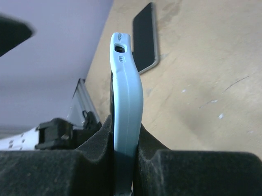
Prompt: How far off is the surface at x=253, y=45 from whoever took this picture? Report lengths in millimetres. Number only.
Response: 208

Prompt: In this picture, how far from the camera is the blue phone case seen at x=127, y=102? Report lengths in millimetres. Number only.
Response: 72

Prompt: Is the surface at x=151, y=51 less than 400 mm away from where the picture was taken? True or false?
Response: True

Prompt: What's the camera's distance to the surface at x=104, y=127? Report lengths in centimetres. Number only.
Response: 11.2

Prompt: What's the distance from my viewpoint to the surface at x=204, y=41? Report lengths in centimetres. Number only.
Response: 26.2

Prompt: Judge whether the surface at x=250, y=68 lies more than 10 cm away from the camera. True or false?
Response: True

